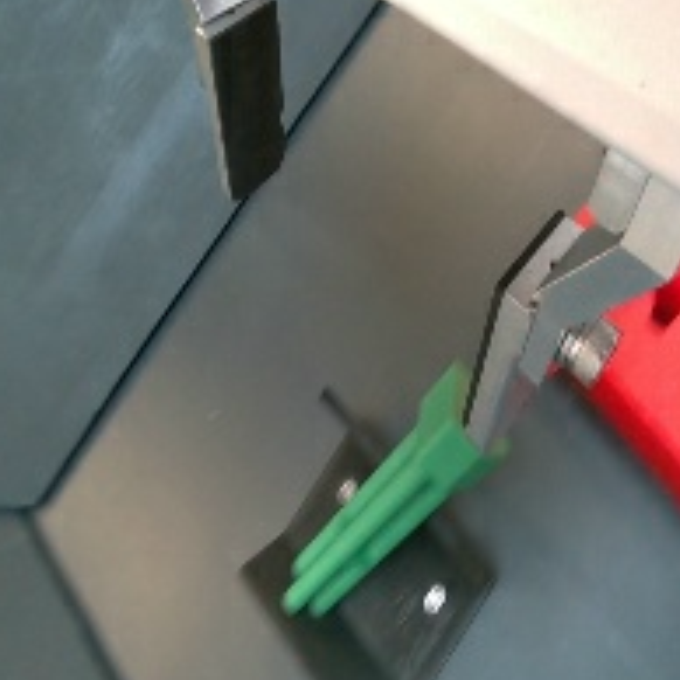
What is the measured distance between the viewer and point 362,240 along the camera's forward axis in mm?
412

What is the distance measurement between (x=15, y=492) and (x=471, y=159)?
0.403m

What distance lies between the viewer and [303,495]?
14.90 inches

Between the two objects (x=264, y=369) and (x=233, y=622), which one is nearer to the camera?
(x=233, y=622)

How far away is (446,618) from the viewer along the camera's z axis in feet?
1.073

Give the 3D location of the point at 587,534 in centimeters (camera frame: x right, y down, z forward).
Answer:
(14.8, 8.8, 32.3)

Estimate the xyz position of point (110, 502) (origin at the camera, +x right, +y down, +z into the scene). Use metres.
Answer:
(-0.180, 0.096, 0.421)

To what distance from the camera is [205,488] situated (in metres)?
0.401

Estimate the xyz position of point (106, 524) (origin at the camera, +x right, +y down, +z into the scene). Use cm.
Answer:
(-18.2, 10.8, 41.7)

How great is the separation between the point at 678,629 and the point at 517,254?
19.5 cm

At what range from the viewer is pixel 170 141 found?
1.389 ft

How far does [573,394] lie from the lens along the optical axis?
1.129ft

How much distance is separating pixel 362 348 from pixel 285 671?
173mm

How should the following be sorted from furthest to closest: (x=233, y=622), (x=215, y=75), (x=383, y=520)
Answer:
(x=233, y=622)
(x=383, y=520)
(x=215, y=75)

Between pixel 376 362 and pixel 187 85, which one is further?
pixel 187 85

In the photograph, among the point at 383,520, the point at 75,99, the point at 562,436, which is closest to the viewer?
the point at 383,520

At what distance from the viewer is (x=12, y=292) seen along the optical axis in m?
0.408

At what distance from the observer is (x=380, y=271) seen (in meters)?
0.402

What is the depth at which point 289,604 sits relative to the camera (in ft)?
1.058

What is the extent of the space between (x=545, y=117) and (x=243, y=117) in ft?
1.000

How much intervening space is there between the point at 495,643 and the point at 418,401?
124 mm

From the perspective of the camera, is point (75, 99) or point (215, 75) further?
point (75, 99)

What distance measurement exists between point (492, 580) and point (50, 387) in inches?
13.61
